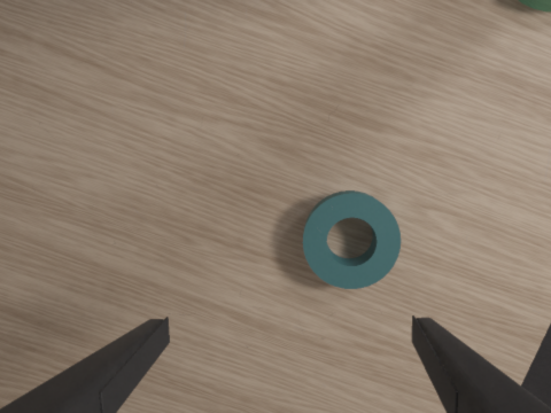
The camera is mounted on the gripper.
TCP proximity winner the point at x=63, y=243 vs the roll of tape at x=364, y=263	The roll of tape
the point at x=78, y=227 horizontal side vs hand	Left
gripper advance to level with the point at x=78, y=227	5.4 inches
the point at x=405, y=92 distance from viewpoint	10.0 inches
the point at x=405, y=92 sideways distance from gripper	2.6 inches to the right
